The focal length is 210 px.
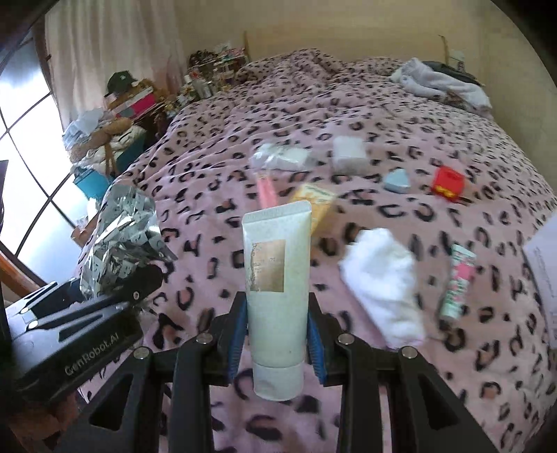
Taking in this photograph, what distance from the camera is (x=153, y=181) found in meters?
0.45

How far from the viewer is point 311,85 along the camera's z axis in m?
0.69

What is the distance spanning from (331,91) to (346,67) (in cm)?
52.7

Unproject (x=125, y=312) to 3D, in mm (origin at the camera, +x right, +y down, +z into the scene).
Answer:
(-67, 33, 75)

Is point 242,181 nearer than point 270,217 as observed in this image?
No

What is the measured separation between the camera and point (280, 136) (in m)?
0.46

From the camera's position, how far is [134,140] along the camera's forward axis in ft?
2.62

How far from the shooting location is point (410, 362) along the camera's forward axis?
56 mm

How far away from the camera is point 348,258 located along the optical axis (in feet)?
0.70

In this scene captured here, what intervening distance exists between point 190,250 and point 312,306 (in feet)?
0.78

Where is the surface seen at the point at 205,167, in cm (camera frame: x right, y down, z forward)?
(-14.7, -15.4, 42.3)

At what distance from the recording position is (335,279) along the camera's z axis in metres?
0.23

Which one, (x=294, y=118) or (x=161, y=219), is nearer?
(x=161, y=219)

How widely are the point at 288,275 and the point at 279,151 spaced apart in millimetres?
313

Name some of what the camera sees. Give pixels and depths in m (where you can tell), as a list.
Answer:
- floral tube [458,282]
- white envelope [543,272]
- orange box [318,205]: 0.238 m
- white cream tube [276,278]: 0.097 m
- white cloth [381,278]: 0.177 m
- red block [447,183]: 0.237 m

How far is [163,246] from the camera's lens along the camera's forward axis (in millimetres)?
110

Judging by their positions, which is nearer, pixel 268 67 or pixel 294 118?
pixel 294 118

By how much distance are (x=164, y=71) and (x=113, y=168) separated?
1.11m
